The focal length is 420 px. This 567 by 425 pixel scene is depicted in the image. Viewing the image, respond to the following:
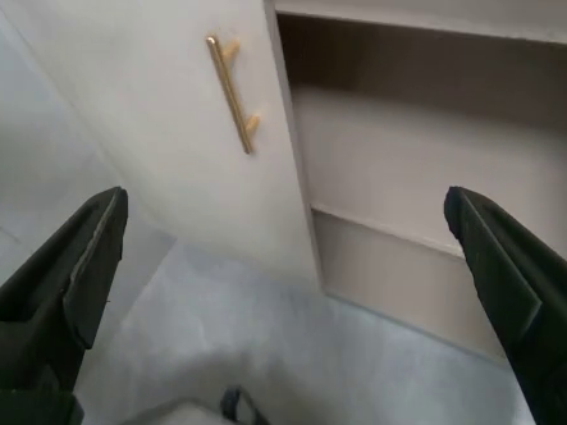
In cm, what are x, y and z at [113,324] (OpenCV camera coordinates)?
(-41.6, 27.4, 99.9)

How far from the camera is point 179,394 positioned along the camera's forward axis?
3.076 ft

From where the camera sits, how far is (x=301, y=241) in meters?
0.69

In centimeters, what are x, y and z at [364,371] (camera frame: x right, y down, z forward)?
(16.2, 32.4, 86.4)

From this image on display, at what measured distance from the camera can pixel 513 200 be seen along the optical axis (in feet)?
1.91

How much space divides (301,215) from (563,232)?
0.34m

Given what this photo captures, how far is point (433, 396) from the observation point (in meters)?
0.82

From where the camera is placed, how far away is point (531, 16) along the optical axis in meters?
0.28

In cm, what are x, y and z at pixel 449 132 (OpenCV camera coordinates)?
(24.4, -11.8, 63.2)

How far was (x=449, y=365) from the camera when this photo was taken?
0.84 m

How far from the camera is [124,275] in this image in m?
0.97

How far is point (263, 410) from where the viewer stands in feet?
2.88

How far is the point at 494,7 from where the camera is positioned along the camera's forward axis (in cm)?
28.7
